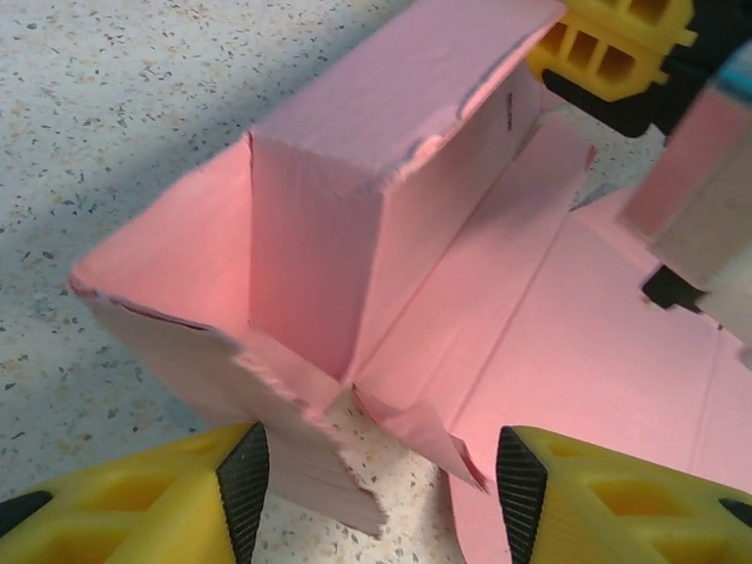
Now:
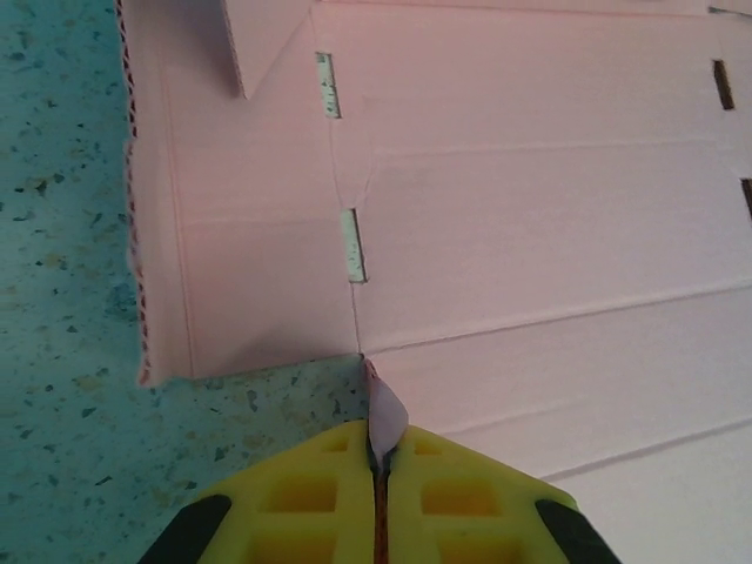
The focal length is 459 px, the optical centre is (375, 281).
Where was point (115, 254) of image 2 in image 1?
[39, 278]
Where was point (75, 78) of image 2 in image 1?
[17, 168]
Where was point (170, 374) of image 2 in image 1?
[76, 357]
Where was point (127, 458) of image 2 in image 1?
[38, 419]
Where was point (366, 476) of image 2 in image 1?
on the gripper
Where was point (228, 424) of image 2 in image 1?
[119, 392]
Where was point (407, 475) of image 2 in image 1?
on the gripper
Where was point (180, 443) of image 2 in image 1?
[80, 406]
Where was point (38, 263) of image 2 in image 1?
out of view
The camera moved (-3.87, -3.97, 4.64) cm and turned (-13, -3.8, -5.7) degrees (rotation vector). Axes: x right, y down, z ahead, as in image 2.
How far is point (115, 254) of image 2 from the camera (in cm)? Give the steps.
Match in image 1: (39, 278)
Lens distortion: small
Without the rotation = (39, 278) rotated by (13, 3.8, 5.7) degrees = (80, 142)
Shift in y = 142 - 254 = -112 px
Pixels from centre = 142 - 281 = -139 px
Depth = (focal length · move down - pixels from centre · move ahead) / shift = (459 · (-3.97) - (-139) · 4.64) / (-112) = (-1822.23 - (-644.96)) / (-112) = -1177.27 / (-112) = 10.5 cm
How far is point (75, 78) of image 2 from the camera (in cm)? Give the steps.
Match in image 1: (17, 168)
Lens distortion: small
Without the rotation = (17, 168) rotated by (13, 3.8, 5.7) degrees = (52, 21)
Shift in y = 21 - 78 = -57 px
Pixels from centre = 21 - 281 = -260 px
Depth = (focal length · move down - pixels from centre · move ahead) / shift = (459 · (-3.97) - (-260) · 4.64) / (-57) = (-1822.23 - (-1206.4)) / (-57) = -615.83 / (-57) = 10.8 cm
